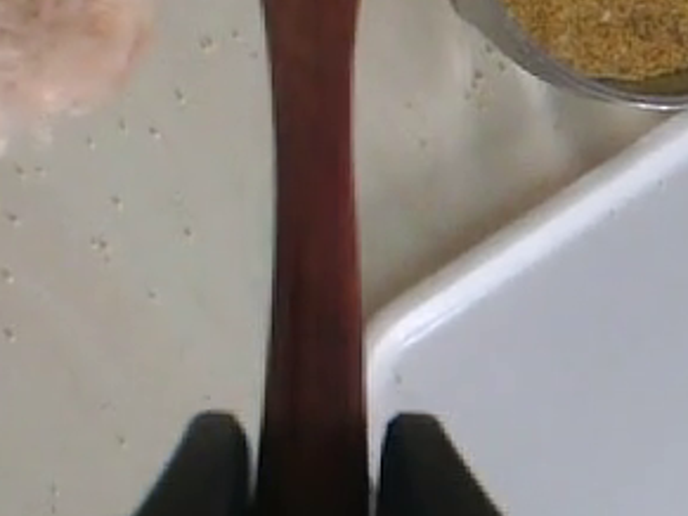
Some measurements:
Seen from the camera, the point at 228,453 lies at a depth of 10.6 centimeters.
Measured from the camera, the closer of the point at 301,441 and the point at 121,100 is the point at 301,441.
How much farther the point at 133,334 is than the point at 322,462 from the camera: 22.8 centimeters.
